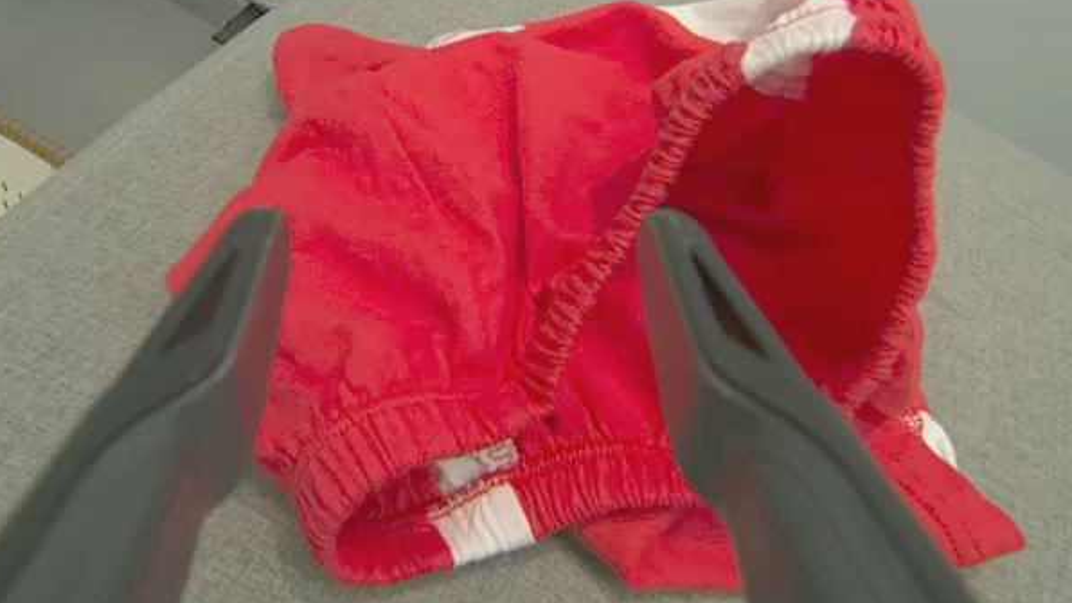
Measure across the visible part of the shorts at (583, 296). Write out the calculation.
Real size: about 14.8 cm
Opposite edges: (557, 17), (610, 567)
Apparent size = sqrt((610 - 557)^2 + (567 - 17)^2) = 553 px
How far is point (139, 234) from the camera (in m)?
0.263
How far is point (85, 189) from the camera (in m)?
0.279
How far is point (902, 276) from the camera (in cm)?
18.9
